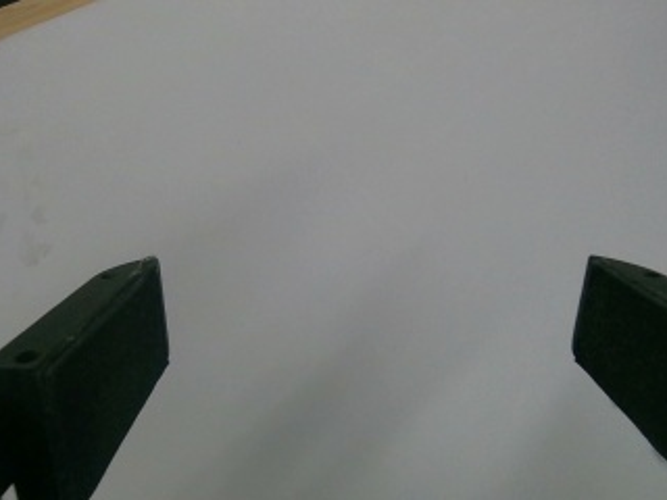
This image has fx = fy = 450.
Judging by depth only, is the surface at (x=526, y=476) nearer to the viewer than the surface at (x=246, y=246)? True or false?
true
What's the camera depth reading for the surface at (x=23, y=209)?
Looks like 207 mm.
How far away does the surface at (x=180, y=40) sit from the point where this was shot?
Estimated at 281 mm.
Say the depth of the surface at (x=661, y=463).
It's roughly 147 mm from the lens.
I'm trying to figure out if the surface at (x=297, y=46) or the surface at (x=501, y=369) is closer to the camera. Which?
The closer one is the surface at (x=501, y=369).
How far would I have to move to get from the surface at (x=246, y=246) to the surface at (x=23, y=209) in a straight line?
About 110 mm, straight-line.
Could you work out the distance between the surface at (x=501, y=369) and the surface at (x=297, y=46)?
Straight line: 217 mm.
